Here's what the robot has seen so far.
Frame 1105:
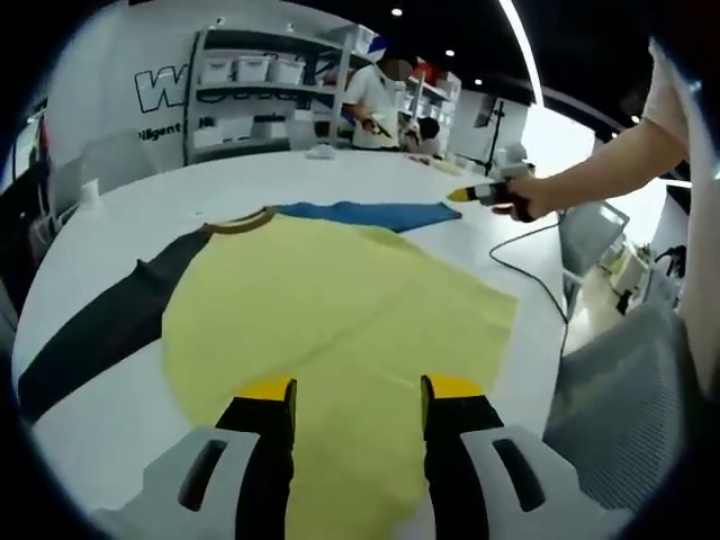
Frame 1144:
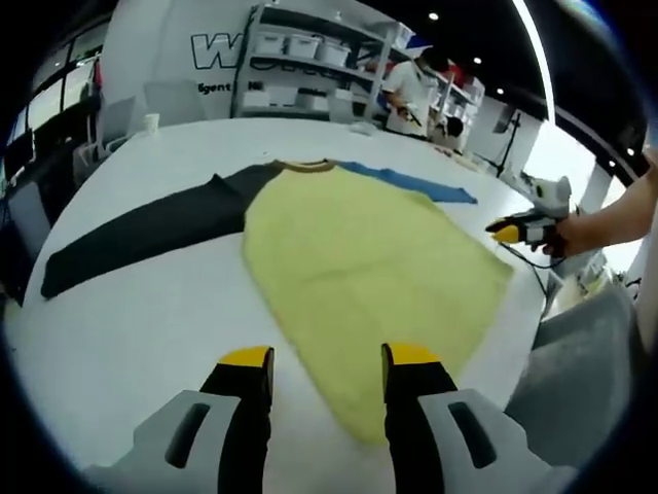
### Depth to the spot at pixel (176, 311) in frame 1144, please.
13.7 cm.

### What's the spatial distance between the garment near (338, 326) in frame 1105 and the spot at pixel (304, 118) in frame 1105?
244.9 cm.

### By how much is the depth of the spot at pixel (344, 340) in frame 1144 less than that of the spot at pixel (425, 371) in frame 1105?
3.4 cm.

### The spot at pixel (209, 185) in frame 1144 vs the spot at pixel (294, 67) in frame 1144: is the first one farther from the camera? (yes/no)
No.

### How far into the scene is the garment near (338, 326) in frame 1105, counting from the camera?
21.9 cm.

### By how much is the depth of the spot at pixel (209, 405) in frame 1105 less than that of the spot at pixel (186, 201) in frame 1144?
11.7 cm.

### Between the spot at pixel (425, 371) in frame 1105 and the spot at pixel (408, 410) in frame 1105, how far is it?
4.2 cm.

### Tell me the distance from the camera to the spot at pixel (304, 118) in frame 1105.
200.3 cm.

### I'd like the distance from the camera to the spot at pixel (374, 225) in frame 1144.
29.4 cm.

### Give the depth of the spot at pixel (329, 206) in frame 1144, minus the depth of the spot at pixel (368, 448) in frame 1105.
17.6 cm.

